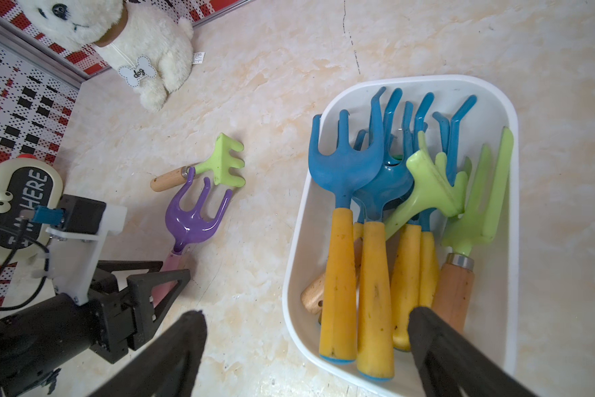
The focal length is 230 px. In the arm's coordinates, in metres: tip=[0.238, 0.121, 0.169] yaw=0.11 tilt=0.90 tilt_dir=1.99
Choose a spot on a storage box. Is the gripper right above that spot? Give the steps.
Storage box: at (294, 279)
Spot straight below the gripper: (342, 314)
Offset right in the image: about -0.052 m
Offset up in the image: about 0.025 m
Image right, in the arm's axes = (cos(yaw), sin(yaw)) = (cos(0.11), sin(0.11)) = (0.994, 0.110)
Image up, in the arm's axes = (-sin(yaw), cos(yaw)) = (-0.110, 0.994)
Move = offset right * image right + offset up * image up = -0.052 * (0.994, 0.110) + 0.025 * (-0.110, 0.994) = (-0.054, 0.019) m
Goal = tip + move = (0.238, 0.121) + (-0.054, 0.019) = (0.184, 0.140) m
Distance to move = sqrt((-0.054)^2 + 0.019^2) = 0.057 m
Lined up (within 0.02 m)? 0.057 >= 0.02, so no
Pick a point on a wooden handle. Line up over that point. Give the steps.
Wooden handle: at (170, 180)
Spot straight below the gripper: (342, 314)
Offset right in the image: about -0.279 m
Offset up in the image: about 0.170 m
Image right, in the arm's axes = (cos(yaw), sin(yaw)) = (cos(0.11), sin(0.11)) = (0.994, 0.110)
Image up, in the arm's axes = (-sin(yaw), cos(yaw)) = (-0.110, 0.994)
Move = offset right * image right + offset up * image up = -0.279 * (0.994, 0.110) + 0.170 * (-0.110, 0.994) = (-0.296, 0.138) m
Goal = tip + move = (0.238, 0.121) + (-0.296, 0.138) = (-0.058, 0.259) m
Distance to move = sqrt((-0.296)^2 + 0.138^2) = 0.327 m
Lined up to begin with (within 0.02 m)? 0.327 >= 0.02, so no
